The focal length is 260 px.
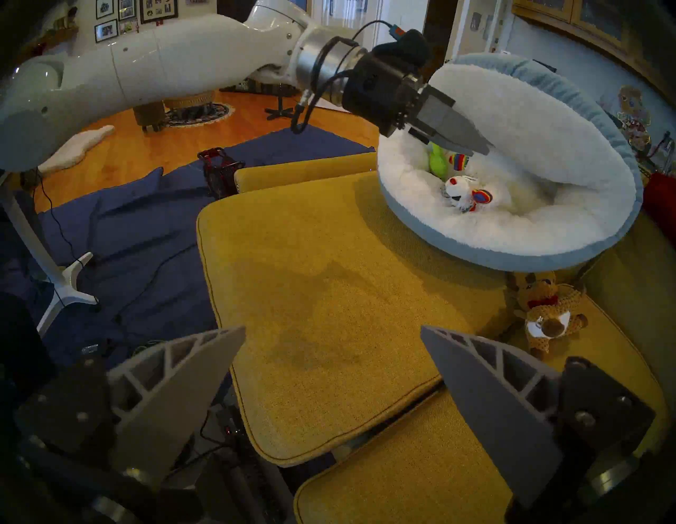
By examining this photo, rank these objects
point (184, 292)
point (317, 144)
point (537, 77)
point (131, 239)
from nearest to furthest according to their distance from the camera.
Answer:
point (537, 77) → point (184, 292) → point (131, 239) → point (317, 144)

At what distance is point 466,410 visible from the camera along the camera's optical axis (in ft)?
0.250

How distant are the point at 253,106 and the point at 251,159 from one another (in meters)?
1.691

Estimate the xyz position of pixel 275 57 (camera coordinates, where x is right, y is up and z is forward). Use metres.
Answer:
(-0.068, 0.234, 0.270)

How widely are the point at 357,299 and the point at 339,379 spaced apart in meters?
0.128

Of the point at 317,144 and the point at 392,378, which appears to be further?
the point at 317,144

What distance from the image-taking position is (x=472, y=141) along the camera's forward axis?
0.229m

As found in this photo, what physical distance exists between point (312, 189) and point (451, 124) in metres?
0.459

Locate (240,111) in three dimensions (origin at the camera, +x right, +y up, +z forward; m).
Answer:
(-1.195, 1.900, 3.106)

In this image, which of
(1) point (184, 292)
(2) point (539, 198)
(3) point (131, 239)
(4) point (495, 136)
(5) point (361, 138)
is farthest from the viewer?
(5) point (361, 138)

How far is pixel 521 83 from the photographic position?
328 millimetres

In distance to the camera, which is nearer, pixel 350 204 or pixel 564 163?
pixel 564 163

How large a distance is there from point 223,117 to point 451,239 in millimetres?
3362

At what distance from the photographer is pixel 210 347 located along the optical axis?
8.4 centimetres

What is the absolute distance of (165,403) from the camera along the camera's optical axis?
63mm

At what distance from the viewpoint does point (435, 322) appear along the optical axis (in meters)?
0.406

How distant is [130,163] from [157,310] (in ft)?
5.864

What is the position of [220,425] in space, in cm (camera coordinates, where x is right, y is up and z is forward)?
(-34.8, -51.5, 72.8)

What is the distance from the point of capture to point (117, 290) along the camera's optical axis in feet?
3.759

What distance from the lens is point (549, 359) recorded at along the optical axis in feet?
1.179

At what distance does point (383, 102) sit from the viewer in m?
0.257

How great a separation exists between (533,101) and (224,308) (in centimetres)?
58.9

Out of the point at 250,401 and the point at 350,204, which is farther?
the point at 350,204
